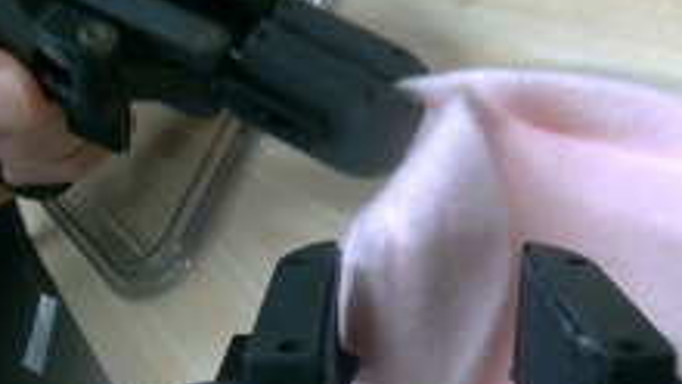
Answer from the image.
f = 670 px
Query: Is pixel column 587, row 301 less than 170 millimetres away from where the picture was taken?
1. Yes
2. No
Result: 1
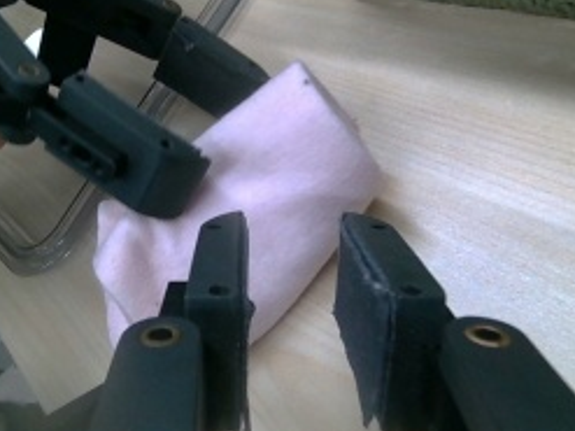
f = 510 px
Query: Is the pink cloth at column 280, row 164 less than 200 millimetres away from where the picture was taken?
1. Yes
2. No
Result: 1
